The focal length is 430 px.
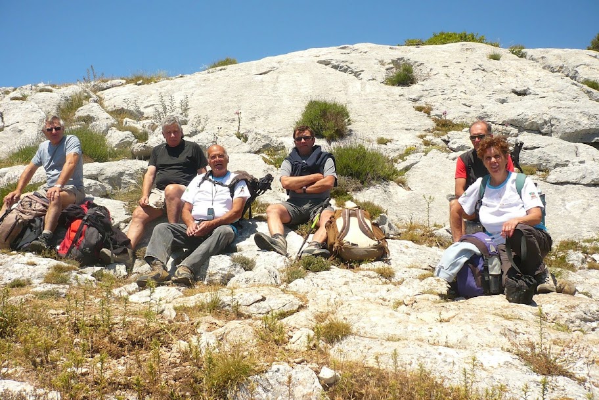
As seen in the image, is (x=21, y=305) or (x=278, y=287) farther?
(x=278, y=287)

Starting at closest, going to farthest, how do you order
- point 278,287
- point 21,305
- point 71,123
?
1. point 21,305
2. point 278,287
3. point 71,123

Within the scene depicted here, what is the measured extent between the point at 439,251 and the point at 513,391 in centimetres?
376

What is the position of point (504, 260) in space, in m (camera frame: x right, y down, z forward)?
(2.08, 0.61, 4.41)

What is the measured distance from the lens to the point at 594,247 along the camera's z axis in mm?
6641

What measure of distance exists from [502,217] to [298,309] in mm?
2373

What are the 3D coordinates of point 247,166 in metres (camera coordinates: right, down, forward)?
(-1.10, -0.71, 9.16)

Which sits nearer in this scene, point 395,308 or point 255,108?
point 395,308

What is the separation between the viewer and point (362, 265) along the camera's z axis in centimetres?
570

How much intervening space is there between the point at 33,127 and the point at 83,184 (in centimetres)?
668

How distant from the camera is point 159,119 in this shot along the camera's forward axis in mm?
12609

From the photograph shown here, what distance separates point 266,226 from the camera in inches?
278

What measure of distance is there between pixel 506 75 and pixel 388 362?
542 inches

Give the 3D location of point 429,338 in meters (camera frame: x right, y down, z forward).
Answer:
(1.09, 1.16, 3.62)

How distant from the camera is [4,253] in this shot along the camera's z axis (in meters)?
5.91

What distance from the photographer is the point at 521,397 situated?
111 inches

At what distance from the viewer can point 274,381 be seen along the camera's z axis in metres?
3.11

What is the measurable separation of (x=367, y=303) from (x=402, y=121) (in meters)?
8.56

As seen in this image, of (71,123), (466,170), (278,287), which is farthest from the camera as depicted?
(71,123)

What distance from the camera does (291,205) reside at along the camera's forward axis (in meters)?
6.71

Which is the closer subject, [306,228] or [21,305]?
[21,305]

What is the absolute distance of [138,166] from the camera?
885cm

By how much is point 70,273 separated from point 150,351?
2568mm
